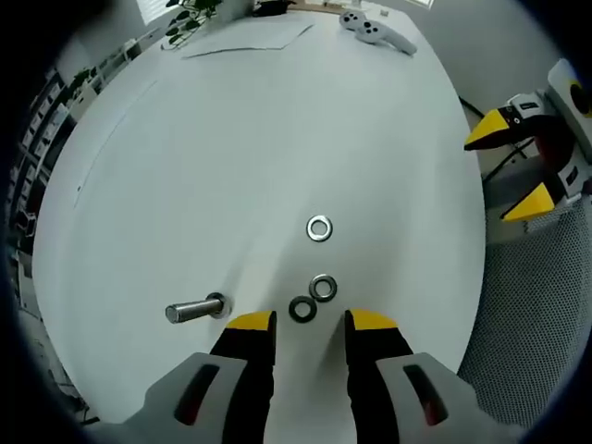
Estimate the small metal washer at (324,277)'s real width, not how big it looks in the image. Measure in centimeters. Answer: 2cm
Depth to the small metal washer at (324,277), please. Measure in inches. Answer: 5in
